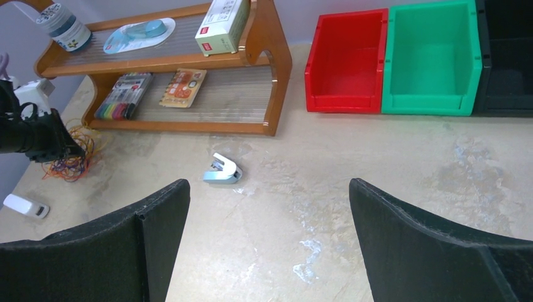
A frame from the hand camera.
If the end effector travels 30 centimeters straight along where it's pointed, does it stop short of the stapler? nope
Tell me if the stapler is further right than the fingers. nope
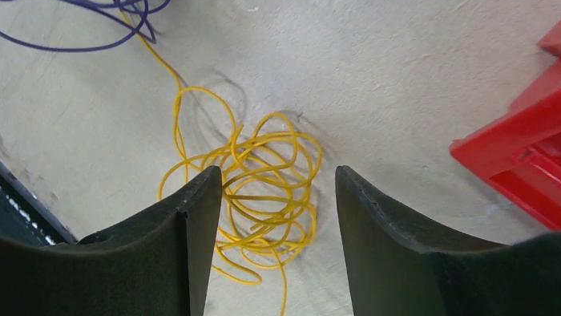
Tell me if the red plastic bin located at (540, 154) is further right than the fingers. yep
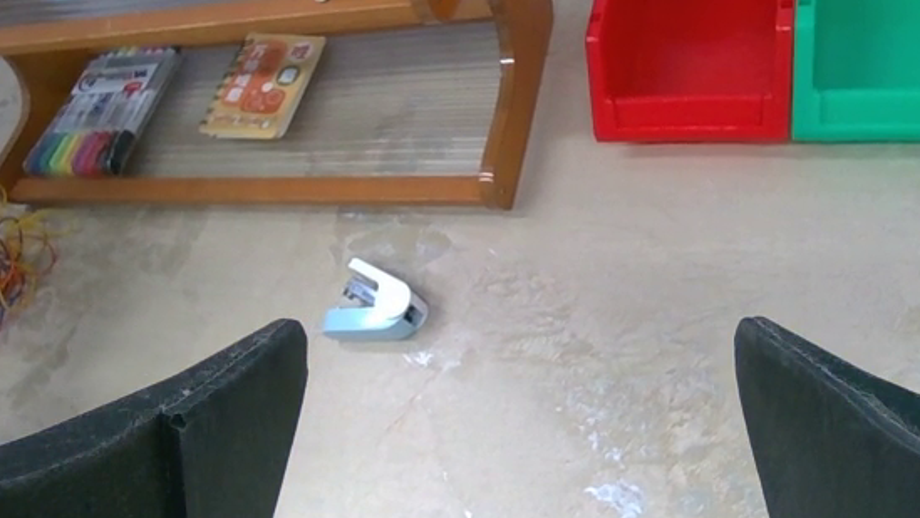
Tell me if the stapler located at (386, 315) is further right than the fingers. nope
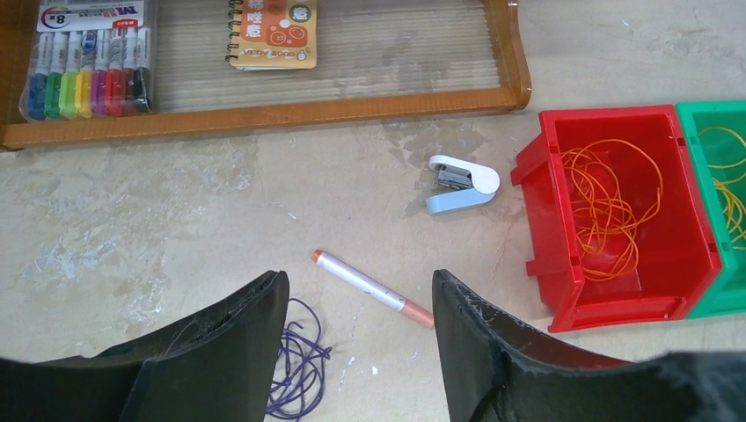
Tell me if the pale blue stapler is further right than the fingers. yep
